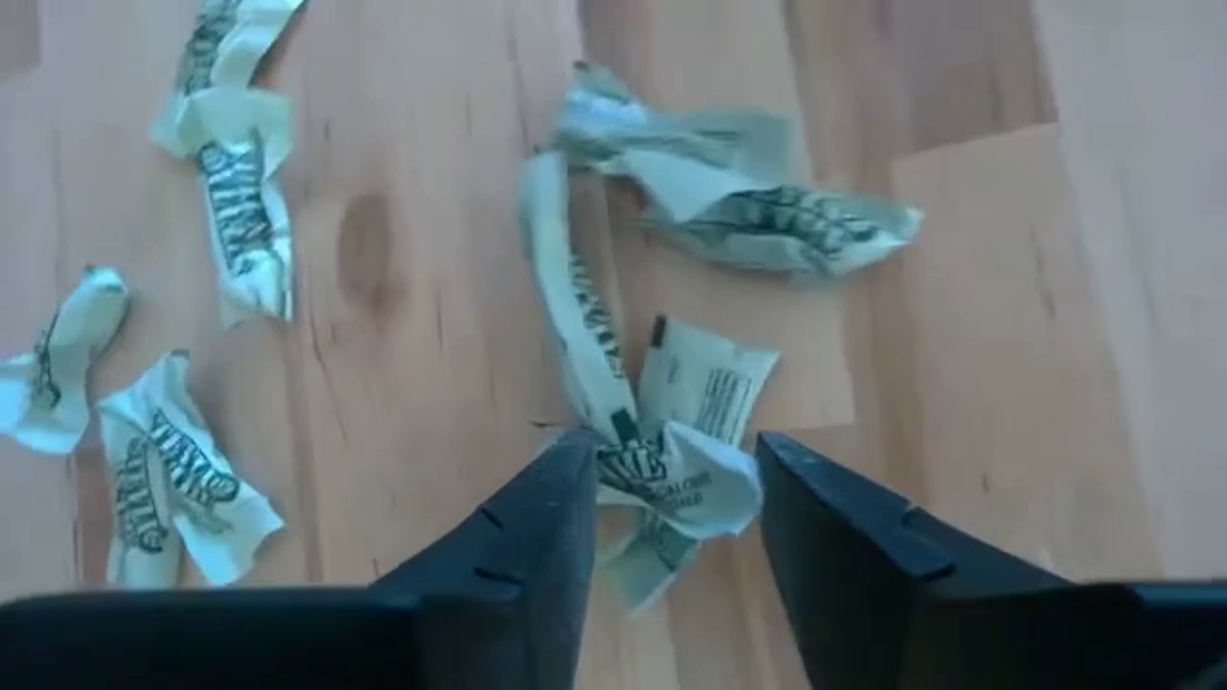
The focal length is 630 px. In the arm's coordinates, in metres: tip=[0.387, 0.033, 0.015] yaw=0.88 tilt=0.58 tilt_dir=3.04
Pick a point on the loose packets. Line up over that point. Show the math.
Loose packets: at (660, 470)
Going straight down, the gripper lands at: (678, 452)
Offset right in the picture ≈ -0.002 m
Offset up in the picture ≈ -0.003 m
Picture right, in the arm's axes = (cos(yaw), sin(yaw)) = (cos(0.88), sin(0.88)) = (0.637, 0.771)
Picture up, in the arm's axes = (-sin(yaw), cos(yaw)) = (-0.771, 0.637)
Move = offset right × picture right + offset up × picture up = -0.002 × (0.637, 0.771) + (-0.003) × (-0.771, 0.637) = (0.001, -0.003) m
New position = tip + move = (0.387, 0.033) + (0.001, -0.003) = (0.388, 0.030) m
Distance to move = √(0.001² + (-0.003)²) = 0.003 m
Lined up to begin with (within 0.02 m)? 0.003 < 0.02, so yes
